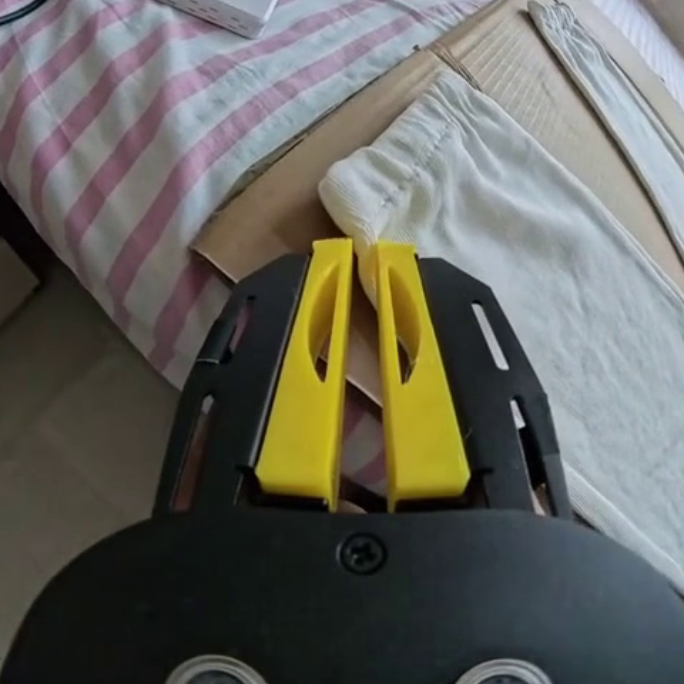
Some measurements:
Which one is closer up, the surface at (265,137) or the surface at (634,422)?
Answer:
The surface at (265,137)
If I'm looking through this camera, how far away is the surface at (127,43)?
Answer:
23.0 cm
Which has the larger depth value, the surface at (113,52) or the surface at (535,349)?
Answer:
The surface at (535,349)
